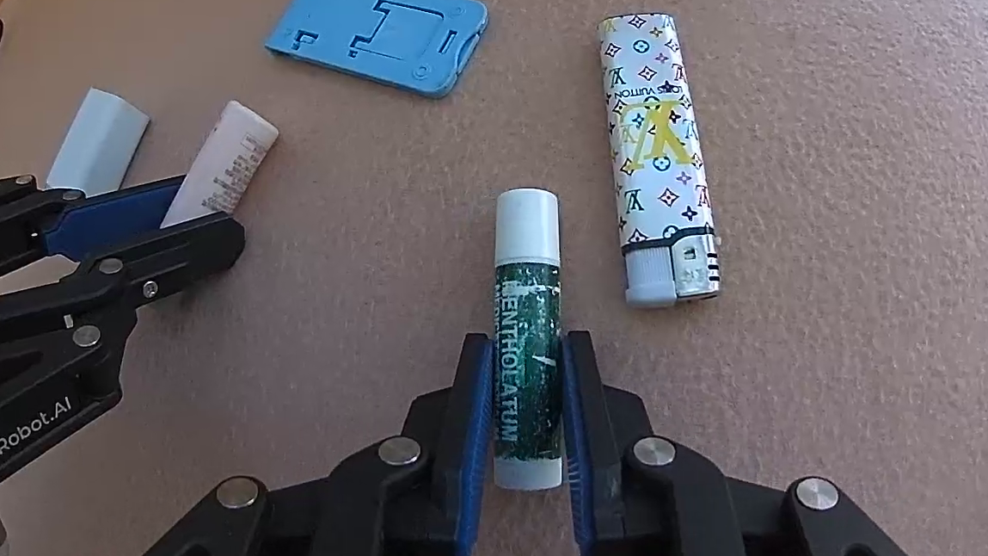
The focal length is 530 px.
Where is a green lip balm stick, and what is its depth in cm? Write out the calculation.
Pixel: (528, 287)
Edges: (493, 340), (560, 339)
Size in pixels = √((560 − 493)² + (340 − 339)²) = 67 px
Physical size ≈ 1.5 cm
Depth = focal length × physical size / size in pixels = 530 × 1.5 / 67 = 11.9 cm
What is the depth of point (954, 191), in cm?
12.0
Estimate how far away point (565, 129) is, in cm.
14.6
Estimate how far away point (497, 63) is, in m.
0.157
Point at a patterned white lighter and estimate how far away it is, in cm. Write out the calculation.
Pixel: (661, 150)
Edges: (612, 164), (701, 154)
Size in pixels = √((701 − 612)² + (164 − 154)²) = 90 px
Physical size ≈ 2.3 cm
Depth = focal length × physical size / size in pixels = 530 × 2.3 / 90 = 13.5 cm
